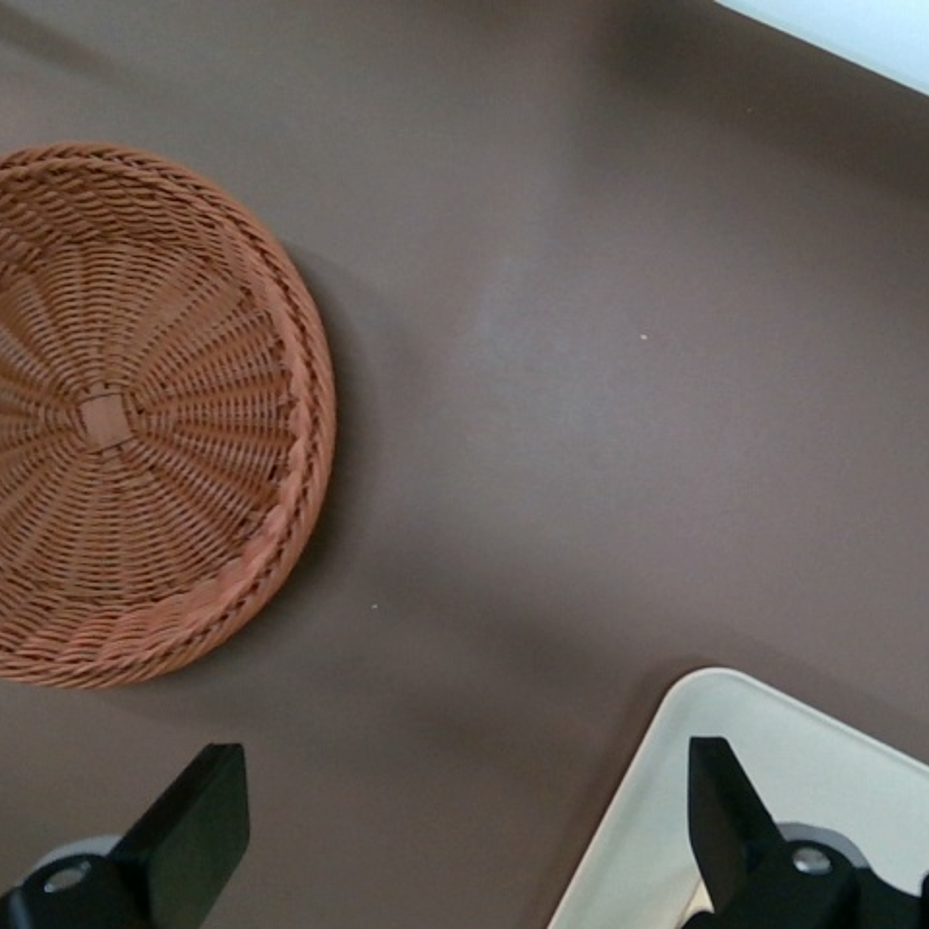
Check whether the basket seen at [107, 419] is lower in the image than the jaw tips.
no
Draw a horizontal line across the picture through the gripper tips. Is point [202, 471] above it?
yes
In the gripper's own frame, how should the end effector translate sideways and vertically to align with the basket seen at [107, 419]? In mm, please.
left by 230 mm, up by 39 mm
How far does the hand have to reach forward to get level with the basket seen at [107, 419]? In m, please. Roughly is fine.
0.29 m
